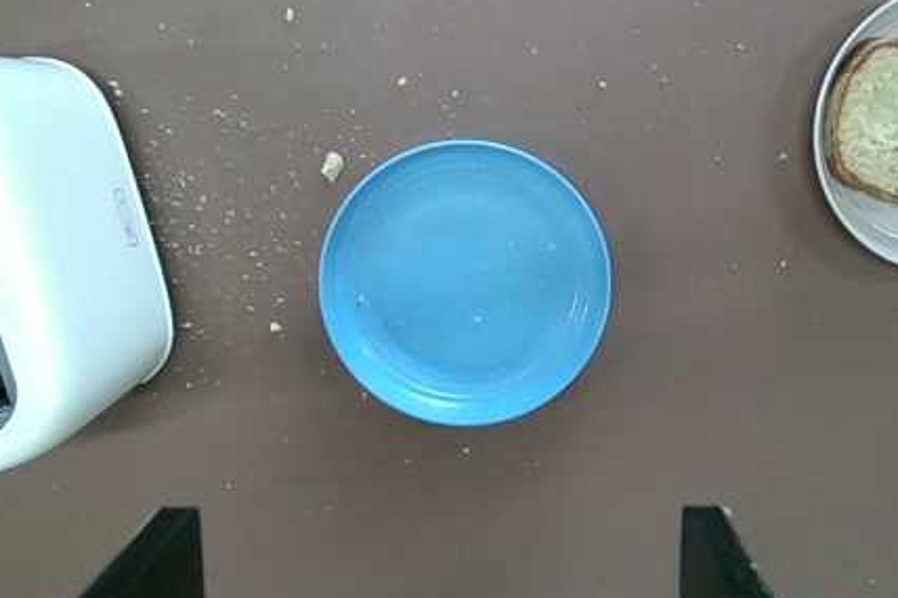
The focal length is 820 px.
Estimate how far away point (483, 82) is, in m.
0.56
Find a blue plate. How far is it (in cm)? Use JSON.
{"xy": [462, 254], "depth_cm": 56.5}
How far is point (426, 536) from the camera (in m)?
0.60
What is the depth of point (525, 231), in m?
0.56
